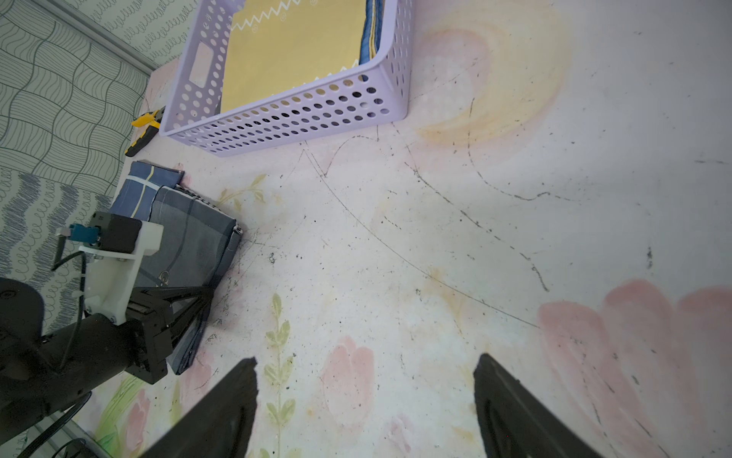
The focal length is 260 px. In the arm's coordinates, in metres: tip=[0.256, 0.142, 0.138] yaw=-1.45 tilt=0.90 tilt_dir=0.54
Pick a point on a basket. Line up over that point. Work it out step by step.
Basket: pixel (362, 97)
Spot straight below the gripper: (437, 346)
Gap right in the image ~ -0.040 m
Gap up in the image ~ 0.198 m
Image right, in the arm's axes = (cos(yaw), sin(yaw)) = (cos(-1.45), sin(-1.45)) = (0.121, -0.993)
Image up, in the arm's axes = (-sin(yaw), cos(yaw)) = (0.993, 0.121)
Move = gap right * image right + gap up * image up = -0.040 * (0.121, -0.993) + 0.198 * (0.993, 0.121) = (0.192, 0.064) m
Target = tip + move = (0.256, 0.142) + (0.192, 0.064) = (0.448, 0.206) m
Distance to move = sqrt(0.192**2 + 0.064**2) = 0.202 m
Already lined up (within 0.02 m)? 0.202 >= 0.02, so no
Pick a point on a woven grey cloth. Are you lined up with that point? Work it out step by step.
Woven grey cloth: pixel (202, 234)
Spot straight below the gripper: (437, 346)
Gap right in the image ~ -0.318 m
Gap up in the image ~ 0.123 m
Image right, in the arm's axes = (cos(yaw), sin(yaw)) = (cos(-1.45), sin(-1.45)) = (0.121, -0.993)
Image up, in the arm's axes = (-sin(yaw), cos(yaw)) = (0.993, 0.121)
Move = gap right * image right + gap up * image up = -0.318 * (0.121, -0.993) + 0.123 * (0.993, 0.121) = (0.084, 0.331) m
Target = tip + move = (0.256, 0.142) + (0.084, 0.331) = (0.340, 0.473) m
Distance to move = sqrt(0.084**2 + 0.331**2) = 0.341 m
Lined up (within 0.02 m)? 0.341 >= 0.02, so no
